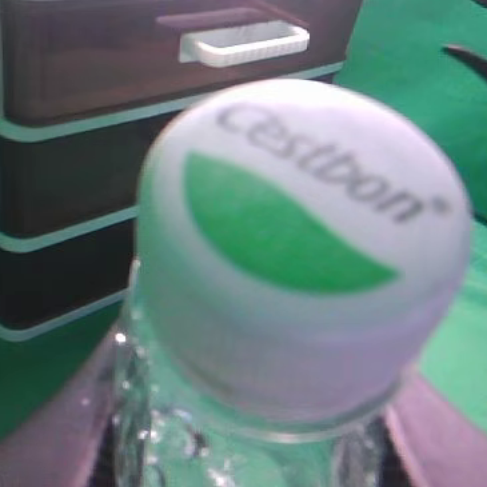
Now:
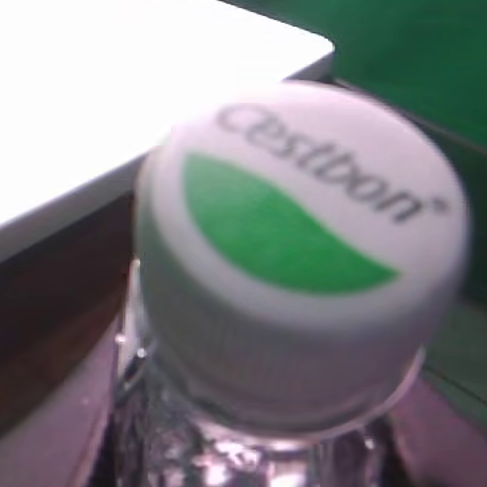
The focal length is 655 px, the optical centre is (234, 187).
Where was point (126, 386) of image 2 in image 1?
on the gripper
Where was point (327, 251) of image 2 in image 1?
moved
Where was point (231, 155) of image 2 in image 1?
moved
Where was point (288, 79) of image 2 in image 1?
out of view
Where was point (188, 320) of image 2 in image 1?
on the gripper
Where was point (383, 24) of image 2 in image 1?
out of view
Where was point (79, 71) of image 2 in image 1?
out of view
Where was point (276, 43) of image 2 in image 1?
out of view
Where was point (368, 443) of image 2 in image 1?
on the gripper
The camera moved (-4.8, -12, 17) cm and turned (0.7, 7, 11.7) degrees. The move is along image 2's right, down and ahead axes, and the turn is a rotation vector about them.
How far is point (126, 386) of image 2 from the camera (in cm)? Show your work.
Match in image 1: it moves with the camera, so can't triangulate
Depth ≈ 8.8 cm
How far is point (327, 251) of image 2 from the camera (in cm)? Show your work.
Match in image 1: it moved, so can't triangulate
Depth ≈ 6.7 cm
